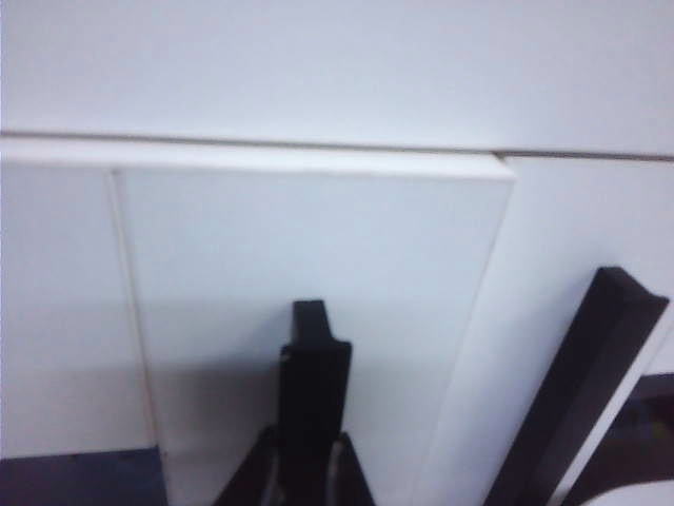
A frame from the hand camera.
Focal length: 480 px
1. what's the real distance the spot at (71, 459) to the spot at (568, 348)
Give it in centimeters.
roughly 11.8 cm
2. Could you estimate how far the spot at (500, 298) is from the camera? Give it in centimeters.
roughly 10.0 cm
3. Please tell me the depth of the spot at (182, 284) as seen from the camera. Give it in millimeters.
roughly 83 mm
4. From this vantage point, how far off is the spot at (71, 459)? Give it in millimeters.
roughly 113 mm
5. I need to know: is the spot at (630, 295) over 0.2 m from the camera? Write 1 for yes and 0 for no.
0
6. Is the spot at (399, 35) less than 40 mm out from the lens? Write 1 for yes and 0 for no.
0
